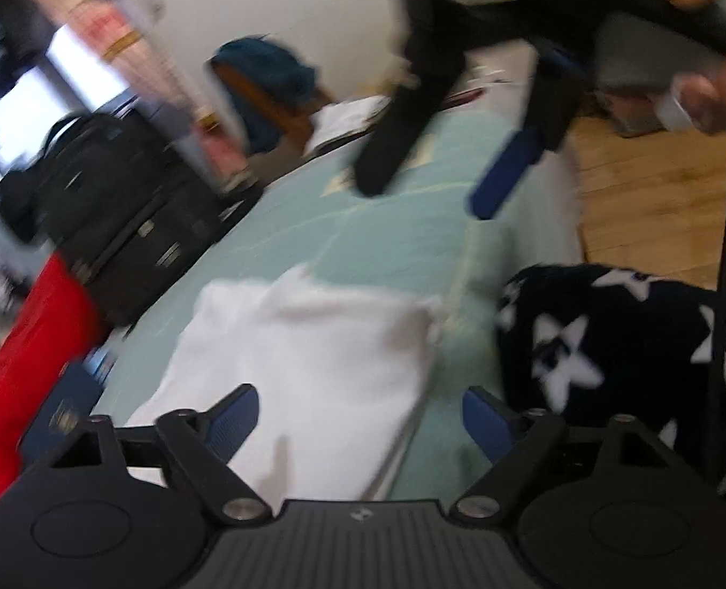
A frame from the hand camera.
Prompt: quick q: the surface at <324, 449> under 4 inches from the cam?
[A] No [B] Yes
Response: A

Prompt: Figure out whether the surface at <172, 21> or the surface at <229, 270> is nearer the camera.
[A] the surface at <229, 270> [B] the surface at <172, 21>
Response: A

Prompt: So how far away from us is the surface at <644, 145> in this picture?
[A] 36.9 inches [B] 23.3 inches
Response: A

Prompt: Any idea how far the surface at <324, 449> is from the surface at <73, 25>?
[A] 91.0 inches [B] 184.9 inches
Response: A

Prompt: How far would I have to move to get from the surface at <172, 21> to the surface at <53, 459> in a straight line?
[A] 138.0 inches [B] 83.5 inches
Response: B

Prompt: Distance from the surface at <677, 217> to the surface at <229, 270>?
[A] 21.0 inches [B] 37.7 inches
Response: B

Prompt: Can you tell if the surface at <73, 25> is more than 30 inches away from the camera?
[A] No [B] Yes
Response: B

